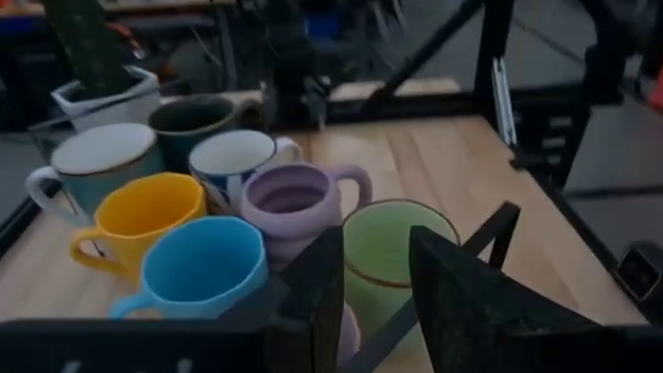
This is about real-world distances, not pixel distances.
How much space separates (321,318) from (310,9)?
0.485 meters

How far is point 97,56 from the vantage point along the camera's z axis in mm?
571

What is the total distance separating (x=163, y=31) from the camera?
3162 millimetres

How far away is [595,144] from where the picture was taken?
232.3 cm

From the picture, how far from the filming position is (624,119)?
2560mm

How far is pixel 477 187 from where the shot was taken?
1.923ft

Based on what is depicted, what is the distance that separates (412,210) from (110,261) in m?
0.298

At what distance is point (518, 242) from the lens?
49.1 centimetres

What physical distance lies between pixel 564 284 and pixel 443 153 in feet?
0.958

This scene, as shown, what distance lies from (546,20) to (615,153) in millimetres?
2417

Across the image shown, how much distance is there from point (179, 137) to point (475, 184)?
1.377 ft

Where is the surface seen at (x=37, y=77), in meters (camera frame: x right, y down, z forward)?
(-1.971, -0.731, 2.691)

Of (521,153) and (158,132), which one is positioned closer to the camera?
(158,132)

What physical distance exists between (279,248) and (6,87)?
3285 millimetres

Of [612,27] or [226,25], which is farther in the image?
[226,25]

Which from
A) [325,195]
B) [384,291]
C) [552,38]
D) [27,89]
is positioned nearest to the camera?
[384,291]

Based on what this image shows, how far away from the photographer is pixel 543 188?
57.3cm

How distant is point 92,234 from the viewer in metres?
0.349

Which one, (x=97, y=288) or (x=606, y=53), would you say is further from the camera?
(x=606, y=53)

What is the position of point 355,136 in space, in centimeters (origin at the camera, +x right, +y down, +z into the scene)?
(4.4, -9.2, 72.3)

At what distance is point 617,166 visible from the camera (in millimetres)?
2125

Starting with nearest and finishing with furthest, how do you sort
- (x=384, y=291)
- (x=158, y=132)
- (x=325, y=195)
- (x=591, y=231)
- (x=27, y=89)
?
1. (x=384, y=291)
2. (x=325, y=195)
3. (x=158, y=132)
4. (x=591, y=231)
5. (x=27, y=89)

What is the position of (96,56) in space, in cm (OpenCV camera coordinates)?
(-33.6, -18.6, 57.1)
